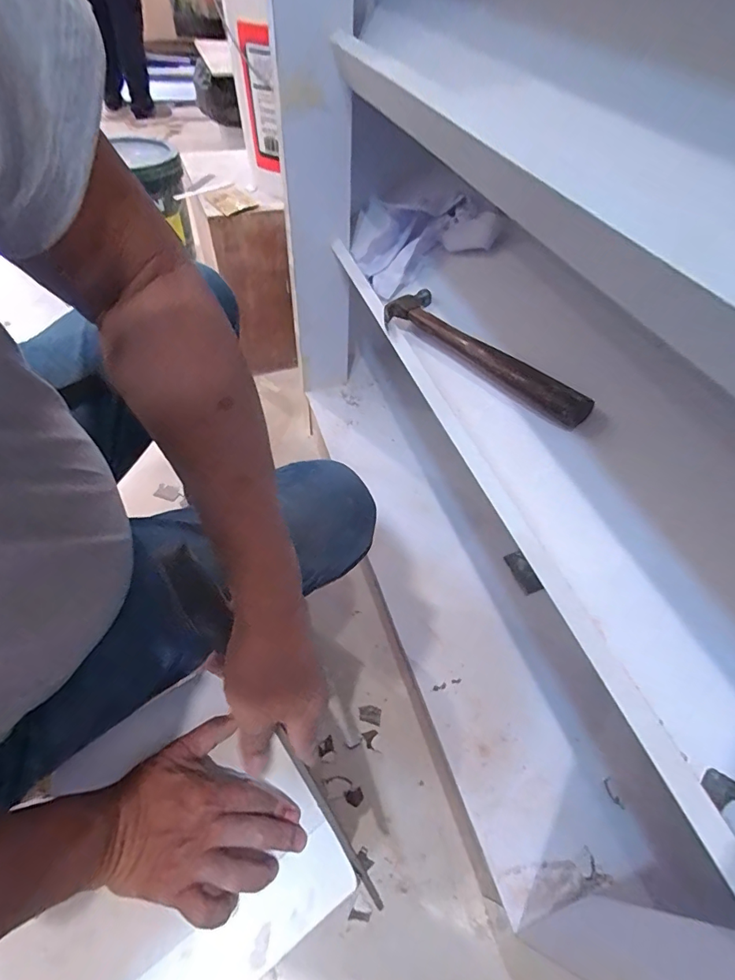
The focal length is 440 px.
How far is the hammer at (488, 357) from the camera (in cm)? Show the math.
Edges: (392, 300), (590, 413)
Actual size across the view ≈ 29.1 cm
Size in pixels = √((590 − 392)² + (413 − 300)²) = 228 px
Distance from the camera = focal length × actual size ÷ size in pixels = 440 × 29.1 ÷ 228 = 56.2 cm
